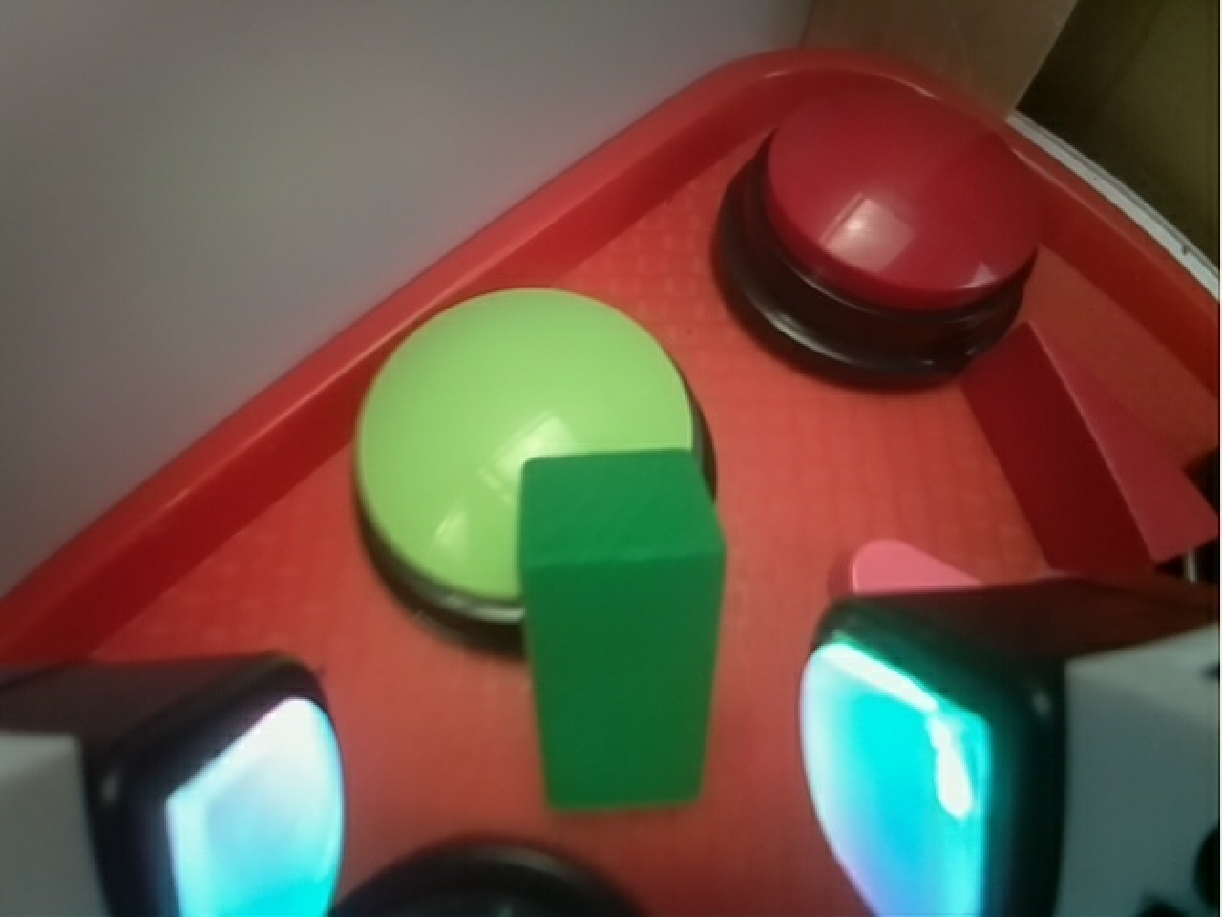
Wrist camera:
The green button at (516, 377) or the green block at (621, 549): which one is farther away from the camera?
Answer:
the green button
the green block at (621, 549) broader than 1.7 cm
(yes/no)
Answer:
yes
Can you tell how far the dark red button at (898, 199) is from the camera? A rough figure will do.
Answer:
15 cm
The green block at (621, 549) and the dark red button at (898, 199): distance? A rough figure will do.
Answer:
13 cm
